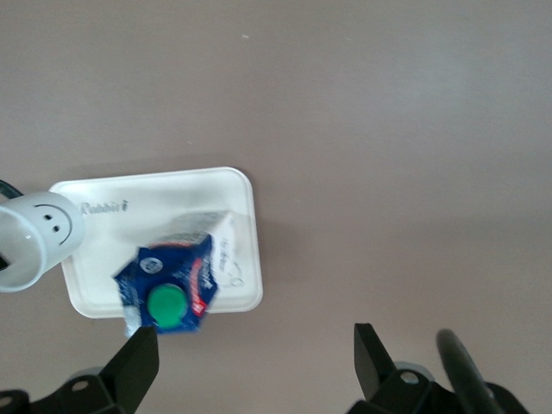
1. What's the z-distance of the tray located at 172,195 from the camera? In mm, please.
486mm
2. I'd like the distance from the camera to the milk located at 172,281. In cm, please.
30.7cm
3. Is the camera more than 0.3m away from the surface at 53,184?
yes
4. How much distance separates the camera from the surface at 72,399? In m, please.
0.097m
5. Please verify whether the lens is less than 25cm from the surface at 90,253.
no
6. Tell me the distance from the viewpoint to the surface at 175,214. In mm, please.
491mm
